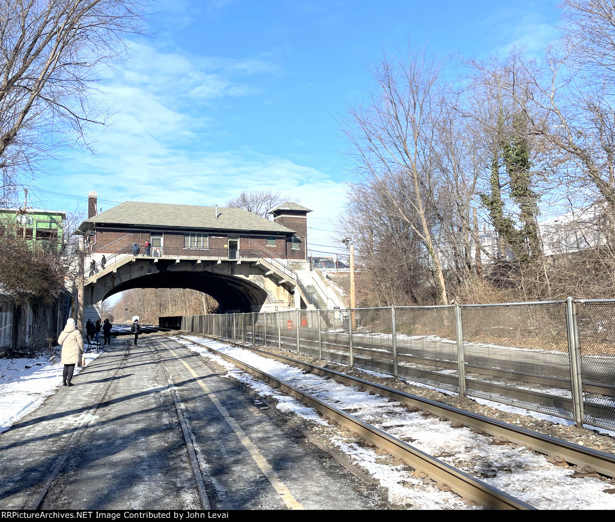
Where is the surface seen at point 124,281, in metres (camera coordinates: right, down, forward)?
(-16.94, 1.92, 45.91)

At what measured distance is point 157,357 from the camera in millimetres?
22906

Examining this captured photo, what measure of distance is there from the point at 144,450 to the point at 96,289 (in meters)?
39.5

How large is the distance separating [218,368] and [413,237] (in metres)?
23.5

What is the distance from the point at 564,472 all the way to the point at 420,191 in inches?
1112

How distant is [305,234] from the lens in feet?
187

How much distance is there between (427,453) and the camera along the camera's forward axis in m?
6.64

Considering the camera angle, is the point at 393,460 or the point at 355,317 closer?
the point at 393,460

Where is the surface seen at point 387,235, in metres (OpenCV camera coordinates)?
(6.29, -2.00, 38.88)

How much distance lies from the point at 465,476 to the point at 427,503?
528 mm

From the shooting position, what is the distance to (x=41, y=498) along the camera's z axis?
5.29m

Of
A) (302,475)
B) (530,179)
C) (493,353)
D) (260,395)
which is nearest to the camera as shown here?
(302,475)

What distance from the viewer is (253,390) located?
40.5 ft

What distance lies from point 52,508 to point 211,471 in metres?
1.79

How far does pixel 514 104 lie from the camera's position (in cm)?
2614

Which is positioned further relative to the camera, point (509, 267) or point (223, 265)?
point (223, 265)

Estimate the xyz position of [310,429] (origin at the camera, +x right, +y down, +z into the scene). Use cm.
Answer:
(4, 278, 814)

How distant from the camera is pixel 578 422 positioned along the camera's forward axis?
7469mm

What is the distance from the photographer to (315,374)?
1511 cm

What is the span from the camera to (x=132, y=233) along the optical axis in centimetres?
4756

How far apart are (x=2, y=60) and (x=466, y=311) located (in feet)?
50.8

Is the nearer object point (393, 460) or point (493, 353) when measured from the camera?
point (393, 460)

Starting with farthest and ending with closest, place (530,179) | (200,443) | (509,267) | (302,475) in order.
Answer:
(509,267), (530,179), (200,443), (302,475)
